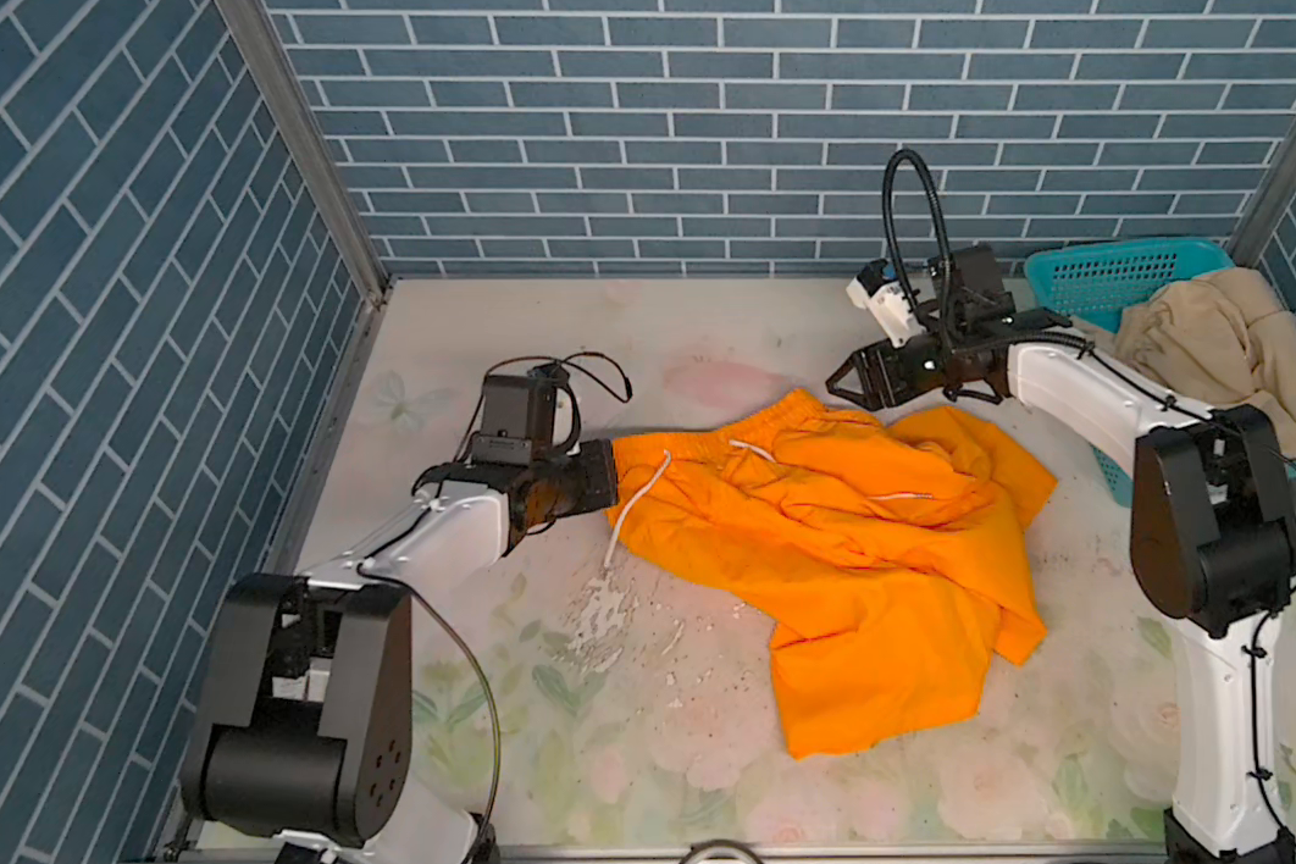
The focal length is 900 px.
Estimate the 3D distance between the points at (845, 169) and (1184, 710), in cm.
72.7
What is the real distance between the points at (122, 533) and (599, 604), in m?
0.43
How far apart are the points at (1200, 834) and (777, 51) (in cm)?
84.0
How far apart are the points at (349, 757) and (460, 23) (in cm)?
80.2
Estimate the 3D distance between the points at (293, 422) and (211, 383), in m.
0.18
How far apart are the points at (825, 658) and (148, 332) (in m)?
0.70
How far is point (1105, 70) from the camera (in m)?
1.03
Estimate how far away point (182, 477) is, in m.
0.88
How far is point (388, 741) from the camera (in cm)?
45.7
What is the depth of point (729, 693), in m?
0.88
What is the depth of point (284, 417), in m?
1.07
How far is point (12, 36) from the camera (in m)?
0.68
